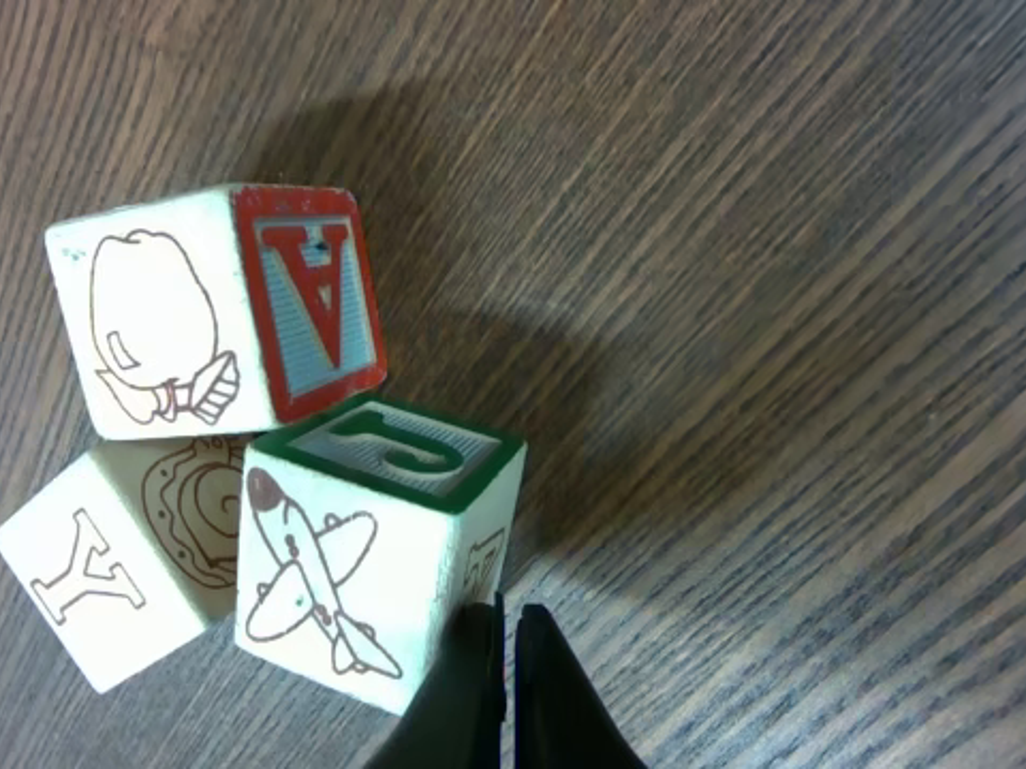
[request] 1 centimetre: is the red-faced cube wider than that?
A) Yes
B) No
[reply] A)
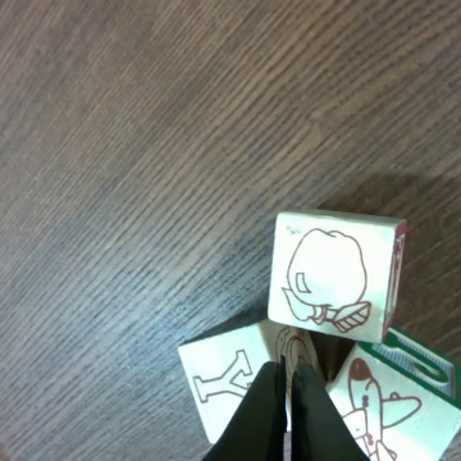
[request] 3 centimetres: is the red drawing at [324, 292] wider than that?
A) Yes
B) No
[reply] B)
